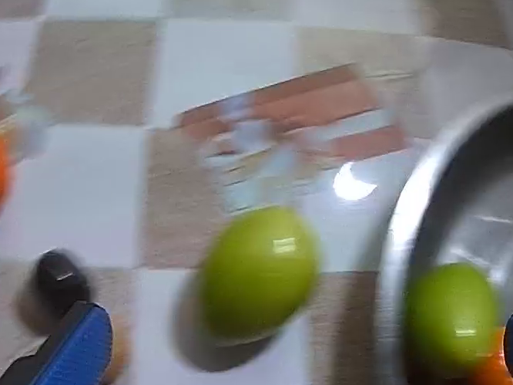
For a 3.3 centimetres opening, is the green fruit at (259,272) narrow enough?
no

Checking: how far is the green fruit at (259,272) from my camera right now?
15.1 centimetres

